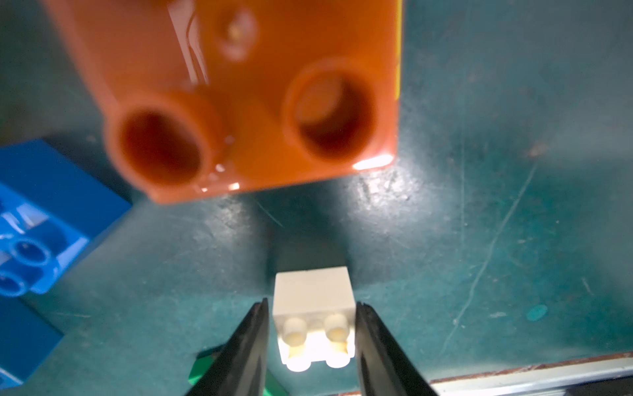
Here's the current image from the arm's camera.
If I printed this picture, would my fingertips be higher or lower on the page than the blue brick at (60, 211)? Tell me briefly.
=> The fingertips are lower in the picture.
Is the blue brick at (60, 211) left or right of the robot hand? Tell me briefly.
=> To line up with the blue brick at (60, 211), the gripper must shift left.
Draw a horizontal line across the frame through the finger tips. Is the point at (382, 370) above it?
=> No.
